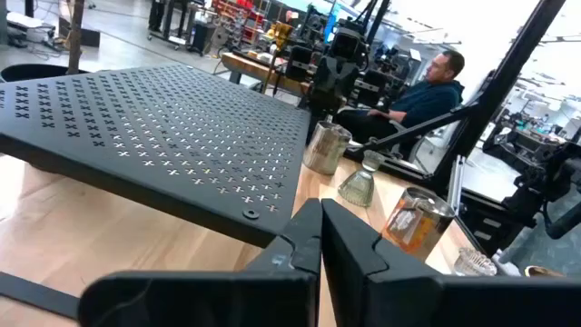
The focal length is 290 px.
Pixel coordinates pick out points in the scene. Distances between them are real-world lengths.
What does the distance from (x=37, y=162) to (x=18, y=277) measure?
0.15 m

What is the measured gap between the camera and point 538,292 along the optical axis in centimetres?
3.5

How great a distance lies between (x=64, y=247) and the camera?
0.921 feet

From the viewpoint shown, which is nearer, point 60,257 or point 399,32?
point 60,257

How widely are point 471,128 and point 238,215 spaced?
756 mm

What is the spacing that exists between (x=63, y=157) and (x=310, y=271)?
0.544ft

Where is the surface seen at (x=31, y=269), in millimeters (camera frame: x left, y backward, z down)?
(226, -252, 89)

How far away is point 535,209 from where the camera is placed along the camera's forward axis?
2.937 ft

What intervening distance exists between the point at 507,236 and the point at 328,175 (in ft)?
2.41

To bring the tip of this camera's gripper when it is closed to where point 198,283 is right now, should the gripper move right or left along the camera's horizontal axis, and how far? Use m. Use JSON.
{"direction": "left", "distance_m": 0.021}

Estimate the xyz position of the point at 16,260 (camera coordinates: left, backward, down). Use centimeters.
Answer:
(24.2, -25.5, 8.2)

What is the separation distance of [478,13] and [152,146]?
3.86 metres

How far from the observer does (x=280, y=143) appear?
0.914ft

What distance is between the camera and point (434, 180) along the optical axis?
0.83 metres

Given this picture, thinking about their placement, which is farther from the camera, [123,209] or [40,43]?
[40,43]

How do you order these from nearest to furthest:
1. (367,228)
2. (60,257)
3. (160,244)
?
(367,228)
(60,257)
(160,244)

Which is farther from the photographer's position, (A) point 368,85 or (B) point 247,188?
(A) point 368,85

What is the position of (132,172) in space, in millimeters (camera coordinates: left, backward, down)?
(92, -167, 3)

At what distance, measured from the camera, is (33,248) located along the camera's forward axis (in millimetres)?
269

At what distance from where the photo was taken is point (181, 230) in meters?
0.35

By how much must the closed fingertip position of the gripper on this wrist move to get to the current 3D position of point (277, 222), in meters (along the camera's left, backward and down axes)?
(0.019, -0.064, 0.014)

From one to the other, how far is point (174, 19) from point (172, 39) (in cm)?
50.5

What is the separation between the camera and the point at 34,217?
11.71 inches

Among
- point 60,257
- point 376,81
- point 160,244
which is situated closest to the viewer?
point 60,257

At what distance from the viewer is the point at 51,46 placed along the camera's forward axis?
9.887 feet

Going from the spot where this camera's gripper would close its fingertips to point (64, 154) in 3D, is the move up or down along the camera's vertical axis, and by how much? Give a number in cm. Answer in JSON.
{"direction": "up", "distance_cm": 2.5}

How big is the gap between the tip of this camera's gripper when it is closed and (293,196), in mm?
97
